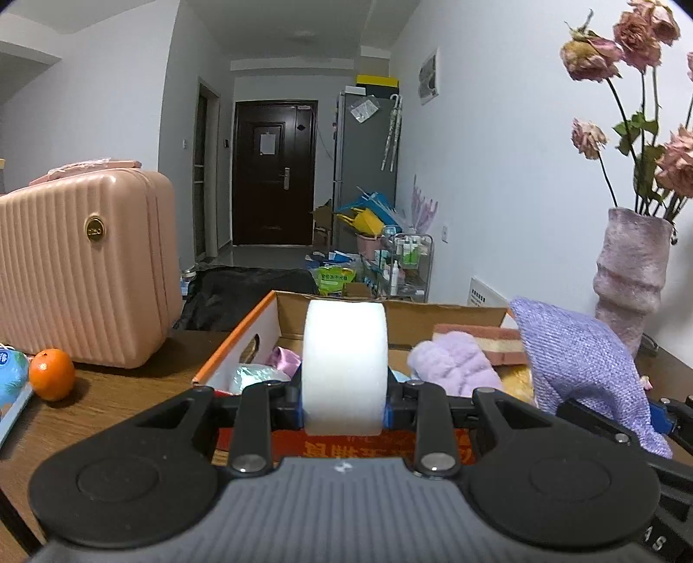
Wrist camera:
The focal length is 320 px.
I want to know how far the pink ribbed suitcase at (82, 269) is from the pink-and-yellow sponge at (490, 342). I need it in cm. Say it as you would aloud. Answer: Forty-one centimetres
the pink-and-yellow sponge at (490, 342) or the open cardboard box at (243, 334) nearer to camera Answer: The pink-and-yellow sponge
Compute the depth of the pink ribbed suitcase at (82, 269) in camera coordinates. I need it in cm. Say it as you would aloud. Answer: Twenty-six centimetres
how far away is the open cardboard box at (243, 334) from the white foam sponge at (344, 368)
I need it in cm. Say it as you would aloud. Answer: Twenty-three centimetres
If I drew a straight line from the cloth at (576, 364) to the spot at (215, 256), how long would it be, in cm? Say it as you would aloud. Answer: Four hundred one centimetres
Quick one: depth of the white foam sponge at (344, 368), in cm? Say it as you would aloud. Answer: Eleven centimetres
